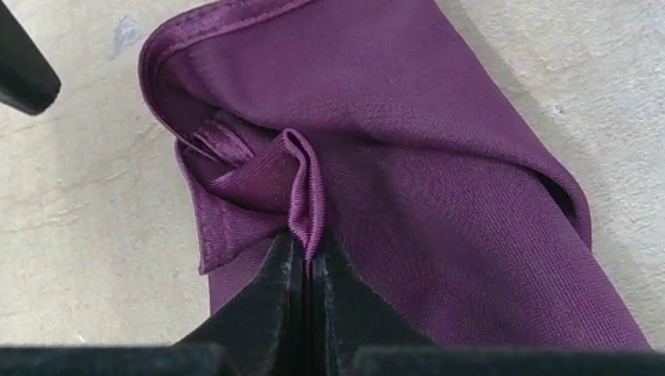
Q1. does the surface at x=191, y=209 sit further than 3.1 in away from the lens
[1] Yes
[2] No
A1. [1] Yes

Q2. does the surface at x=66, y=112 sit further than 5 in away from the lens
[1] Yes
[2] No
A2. [1] Yes

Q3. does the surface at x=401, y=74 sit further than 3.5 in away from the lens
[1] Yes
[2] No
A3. [1] Yes

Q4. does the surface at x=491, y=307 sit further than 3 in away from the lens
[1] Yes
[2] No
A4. [1] Yes

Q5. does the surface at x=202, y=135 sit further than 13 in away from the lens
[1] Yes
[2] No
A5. [2] No

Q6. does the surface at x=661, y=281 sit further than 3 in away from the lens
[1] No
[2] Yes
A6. [2] Yes

